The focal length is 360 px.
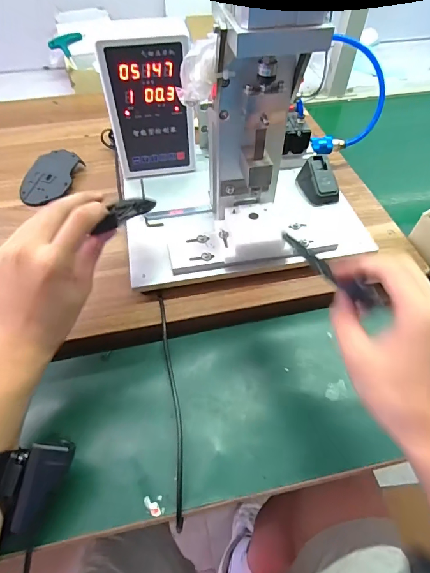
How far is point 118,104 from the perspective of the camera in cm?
45.5

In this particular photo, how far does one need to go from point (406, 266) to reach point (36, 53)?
5.176 feet

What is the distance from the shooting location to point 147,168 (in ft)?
1.726

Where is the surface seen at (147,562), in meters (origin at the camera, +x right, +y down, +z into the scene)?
(-0.079, 0.320, 0.420)

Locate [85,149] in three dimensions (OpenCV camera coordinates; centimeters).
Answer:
(-21.6, -22.8, 60.4)

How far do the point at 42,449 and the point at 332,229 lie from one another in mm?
389

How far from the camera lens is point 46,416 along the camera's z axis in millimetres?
390

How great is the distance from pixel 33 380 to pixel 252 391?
0.214 meters

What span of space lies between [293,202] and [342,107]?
0.482m

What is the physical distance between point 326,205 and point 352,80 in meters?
0.518

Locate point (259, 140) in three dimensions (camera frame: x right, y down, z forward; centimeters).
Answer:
(4.3, -14.1, 34.9)

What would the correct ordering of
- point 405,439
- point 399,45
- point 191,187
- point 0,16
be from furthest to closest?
point 0,16 → point 399,45 → point 191,187 → point 405,439

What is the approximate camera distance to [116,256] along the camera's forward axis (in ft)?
1.594

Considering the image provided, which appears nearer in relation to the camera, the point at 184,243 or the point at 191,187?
the point at 184,243

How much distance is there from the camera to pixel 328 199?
19.25 inches

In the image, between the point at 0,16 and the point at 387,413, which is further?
the point at 0,16

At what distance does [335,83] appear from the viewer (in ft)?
2.615

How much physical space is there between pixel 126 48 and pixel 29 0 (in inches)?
45.25

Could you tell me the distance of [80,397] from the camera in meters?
0.398

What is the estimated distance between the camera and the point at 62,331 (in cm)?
31.5

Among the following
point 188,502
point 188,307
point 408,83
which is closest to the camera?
point 188,502

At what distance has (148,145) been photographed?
50.4 centimetres

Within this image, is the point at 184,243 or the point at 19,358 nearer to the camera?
the point at 19,358
